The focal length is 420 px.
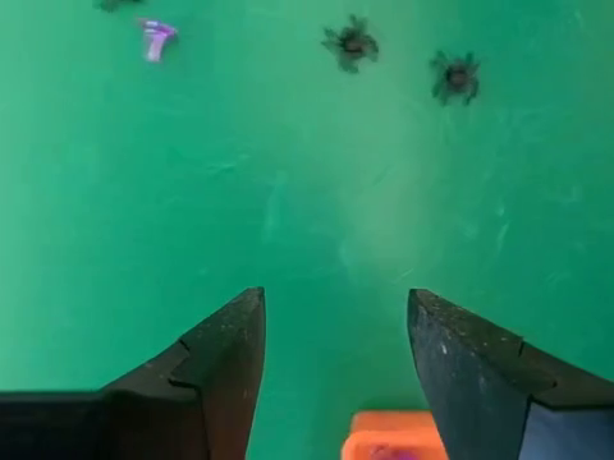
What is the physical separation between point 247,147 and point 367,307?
4.69 inches

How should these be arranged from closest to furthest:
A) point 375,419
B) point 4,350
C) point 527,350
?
1. point 527,350
2. point 375,419
3. point 4,350

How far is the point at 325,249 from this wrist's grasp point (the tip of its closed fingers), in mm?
138

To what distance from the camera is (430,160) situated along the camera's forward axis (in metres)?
0.249

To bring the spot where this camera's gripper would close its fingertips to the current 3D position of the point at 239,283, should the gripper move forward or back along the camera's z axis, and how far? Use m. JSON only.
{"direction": "forward", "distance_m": 0.136}

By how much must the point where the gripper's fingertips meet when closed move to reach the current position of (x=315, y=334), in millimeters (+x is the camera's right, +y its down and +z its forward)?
(-3, 42, 137)

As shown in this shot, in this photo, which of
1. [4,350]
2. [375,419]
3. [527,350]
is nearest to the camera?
[527,350]

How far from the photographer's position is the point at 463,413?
78mm

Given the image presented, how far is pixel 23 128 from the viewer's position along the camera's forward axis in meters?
0.243

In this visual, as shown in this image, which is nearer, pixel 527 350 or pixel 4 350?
pixel 527 350

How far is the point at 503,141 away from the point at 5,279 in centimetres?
31.0

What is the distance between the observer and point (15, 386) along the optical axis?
243 millimetres

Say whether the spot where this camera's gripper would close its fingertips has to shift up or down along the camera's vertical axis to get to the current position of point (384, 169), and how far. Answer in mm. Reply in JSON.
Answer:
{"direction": "up", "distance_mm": 56}

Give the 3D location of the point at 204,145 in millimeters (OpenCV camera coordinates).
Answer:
(-61, -51, 246)

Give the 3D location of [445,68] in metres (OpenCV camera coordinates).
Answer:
(0.083, -0.097, 0.249)

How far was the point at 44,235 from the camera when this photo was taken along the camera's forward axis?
243 mm

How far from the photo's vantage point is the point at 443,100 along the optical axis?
24.9 centimetres

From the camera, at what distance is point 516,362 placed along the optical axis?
0.067 m

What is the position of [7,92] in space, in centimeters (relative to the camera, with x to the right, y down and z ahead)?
(-18.0, -8.2, 24.3)

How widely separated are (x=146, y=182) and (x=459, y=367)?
21.5 centimetres

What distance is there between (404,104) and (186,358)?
0.220 metres

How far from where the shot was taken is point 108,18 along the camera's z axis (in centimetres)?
24.5

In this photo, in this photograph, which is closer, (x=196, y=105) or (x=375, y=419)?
(x=375, y=419)

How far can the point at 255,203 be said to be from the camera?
0.808 feet

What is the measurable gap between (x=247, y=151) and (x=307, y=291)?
9.1cm

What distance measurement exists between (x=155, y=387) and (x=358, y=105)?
0.220 metres
